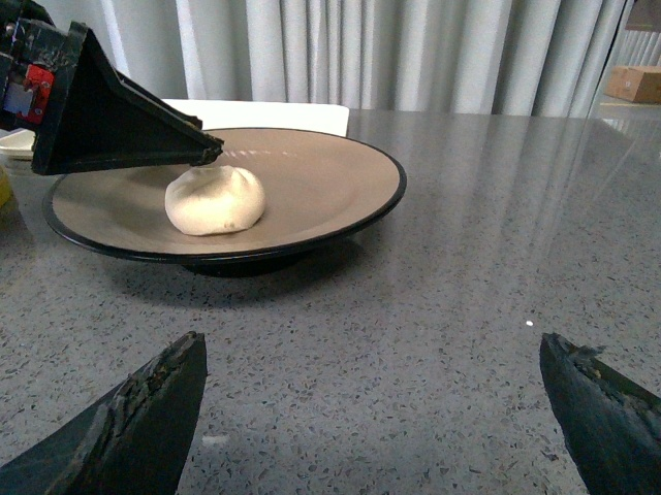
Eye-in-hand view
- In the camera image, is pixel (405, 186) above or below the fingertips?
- above
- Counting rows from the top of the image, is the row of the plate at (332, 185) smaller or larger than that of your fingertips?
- smaller
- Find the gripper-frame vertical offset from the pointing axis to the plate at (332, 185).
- 4.1 cm down
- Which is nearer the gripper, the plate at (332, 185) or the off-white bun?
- the off-white bun
